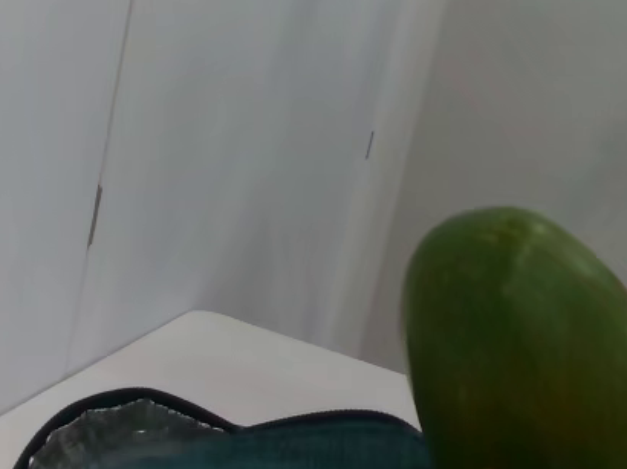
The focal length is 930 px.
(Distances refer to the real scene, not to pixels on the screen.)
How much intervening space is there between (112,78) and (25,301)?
14.9 cm

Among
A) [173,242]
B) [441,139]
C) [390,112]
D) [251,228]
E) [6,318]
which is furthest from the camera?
[441,139]

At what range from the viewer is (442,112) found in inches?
61.64

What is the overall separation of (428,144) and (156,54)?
1007mm

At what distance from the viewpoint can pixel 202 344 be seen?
31.04 inches

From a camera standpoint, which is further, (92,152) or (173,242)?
(173,242)

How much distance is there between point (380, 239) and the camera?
1567 mm

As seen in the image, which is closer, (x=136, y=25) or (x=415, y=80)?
(x=136, y=25)

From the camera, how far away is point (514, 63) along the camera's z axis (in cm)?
152.3

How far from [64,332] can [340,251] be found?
28.38 inches

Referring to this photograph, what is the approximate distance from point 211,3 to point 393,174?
0.859 metres

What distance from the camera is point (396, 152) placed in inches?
58.27

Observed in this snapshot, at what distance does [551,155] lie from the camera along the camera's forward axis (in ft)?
5.031

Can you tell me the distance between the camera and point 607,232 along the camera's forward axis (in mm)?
1533

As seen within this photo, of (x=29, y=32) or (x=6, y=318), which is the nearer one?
(x=29, y=32)

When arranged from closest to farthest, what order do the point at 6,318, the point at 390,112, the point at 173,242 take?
the point at 6,318 < the point at 173,242 < the point at 390,112

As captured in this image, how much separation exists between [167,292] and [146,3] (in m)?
0.271

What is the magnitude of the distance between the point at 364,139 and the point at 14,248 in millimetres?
773

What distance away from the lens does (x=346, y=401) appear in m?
0.750

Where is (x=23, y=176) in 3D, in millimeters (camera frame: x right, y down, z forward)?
(-163, -33, 514)

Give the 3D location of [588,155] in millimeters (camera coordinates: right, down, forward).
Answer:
(434, -128, 1520)

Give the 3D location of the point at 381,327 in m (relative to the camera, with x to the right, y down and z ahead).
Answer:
(0.118, 0.163, 1.657)

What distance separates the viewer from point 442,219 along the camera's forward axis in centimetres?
159.6
